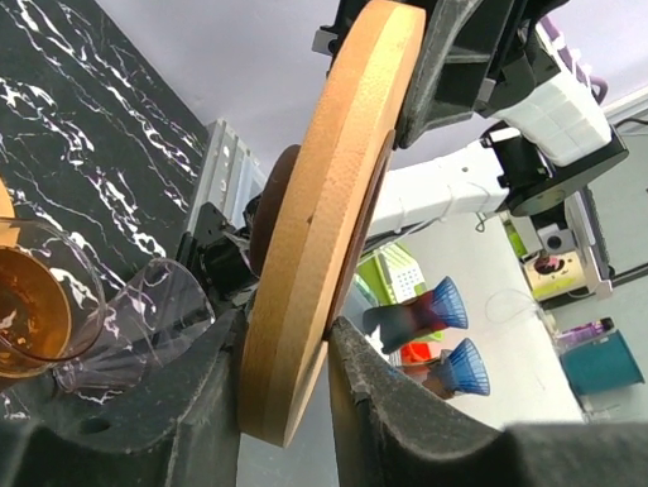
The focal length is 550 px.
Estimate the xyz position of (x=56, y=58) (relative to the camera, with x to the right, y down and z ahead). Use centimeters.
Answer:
(-26.8, -18.4, 53.1)

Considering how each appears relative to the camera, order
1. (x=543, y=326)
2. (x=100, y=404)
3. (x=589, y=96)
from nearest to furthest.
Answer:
(x=100, y=404), (x=589, y=96), (x=543, y=326)

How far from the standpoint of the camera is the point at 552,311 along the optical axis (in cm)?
282.0

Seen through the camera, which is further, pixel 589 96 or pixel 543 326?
pixel 543 326

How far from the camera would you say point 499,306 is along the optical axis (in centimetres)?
272.8

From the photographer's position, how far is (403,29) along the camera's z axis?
112mm

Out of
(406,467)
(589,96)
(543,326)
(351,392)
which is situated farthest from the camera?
(543,326)

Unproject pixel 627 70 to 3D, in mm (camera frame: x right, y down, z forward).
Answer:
(408, -233, 759)

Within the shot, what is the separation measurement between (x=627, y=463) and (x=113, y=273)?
48.7 centimetres

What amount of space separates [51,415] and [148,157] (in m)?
0.323

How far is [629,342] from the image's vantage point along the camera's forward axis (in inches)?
102.17

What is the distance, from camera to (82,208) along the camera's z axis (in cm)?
47.4

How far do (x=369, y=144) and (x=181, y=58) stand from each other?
690 mm

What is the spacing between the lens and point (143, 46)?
701 millimetres

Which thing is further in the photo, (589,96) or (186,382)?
(589,96)

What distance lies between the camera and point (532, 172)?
555 mm

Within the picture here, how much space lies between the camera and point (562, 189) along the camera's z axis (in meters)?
0.554

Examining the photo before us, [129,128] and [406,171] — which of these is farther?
[129,128]

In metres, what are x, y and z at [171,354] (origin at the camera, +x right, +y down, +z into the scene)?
(-0.140, 0.101, 0.488)

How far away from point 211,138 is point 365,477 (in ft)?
2.414

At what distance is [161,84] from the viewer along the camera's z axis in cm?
69.8

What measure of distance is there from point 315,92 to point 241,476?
507 millimetres

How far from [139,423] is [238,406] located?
1.69 inches
